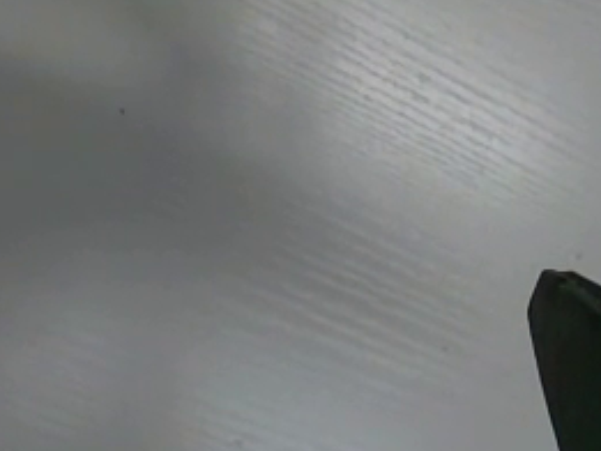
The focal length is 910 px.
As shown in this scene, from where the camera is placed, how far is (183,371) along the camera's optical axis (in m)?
0.295

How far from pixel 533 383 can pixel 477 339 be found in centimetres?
2.6

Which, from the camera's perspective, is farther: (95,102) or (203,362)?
(203,362)

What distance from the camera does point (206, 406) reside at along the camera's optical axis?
29.9 centimetres

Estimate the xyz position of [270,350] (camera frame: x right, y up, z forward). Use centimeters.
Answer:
(-1.0, -4.0, 29.7)

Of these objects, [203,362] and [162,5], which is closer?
[162,5]

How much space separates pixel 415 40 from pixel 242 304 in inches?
3.91

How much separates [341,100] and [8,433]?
0.151 metres

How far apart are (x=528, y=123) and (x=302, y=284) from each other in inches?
3.46

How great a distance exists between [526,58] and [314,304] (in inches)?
4.04

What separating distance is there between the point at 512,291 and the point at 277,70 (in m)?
0.106

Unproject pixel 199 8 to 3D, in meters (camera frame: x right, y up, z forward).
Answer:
(-0.030, 0.065, 0.267)

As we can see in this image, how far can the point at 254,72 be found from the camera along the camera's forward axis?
0.274 m

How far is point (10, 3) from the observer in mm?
260

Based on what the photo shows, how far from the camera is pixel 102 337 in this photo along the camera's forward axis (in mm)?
289

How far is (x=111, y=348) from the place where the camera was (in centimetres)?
29.1

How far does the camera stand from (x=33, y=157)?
0.894ft

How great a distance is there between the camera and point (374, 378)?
0.303 m

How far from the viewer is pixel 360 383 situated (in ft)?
0.995

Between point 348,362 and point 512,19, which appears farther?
point 348,362

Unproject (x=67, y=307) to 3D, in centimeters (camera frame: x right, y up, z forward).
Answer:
(-7.3, -2.6, 28.6)
